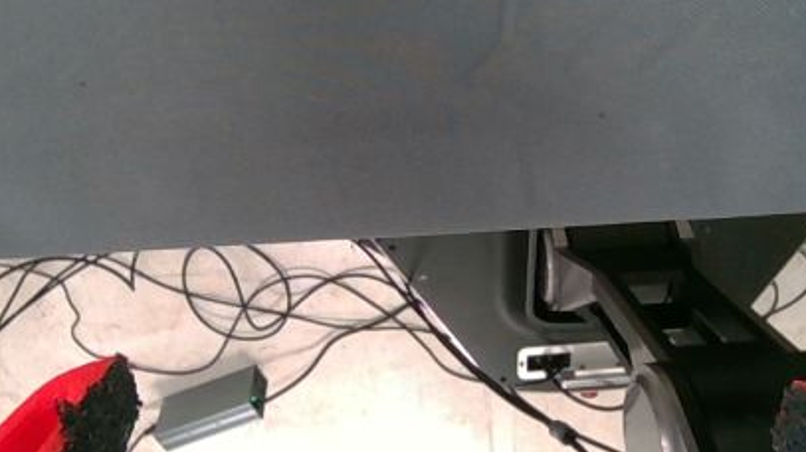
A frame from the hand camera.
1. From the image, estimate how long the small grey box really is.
I'd guess 22 centimetres.
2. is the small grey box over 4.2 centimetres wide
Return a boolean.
true
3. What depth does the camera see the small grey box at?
Approximately 140 centimetres.
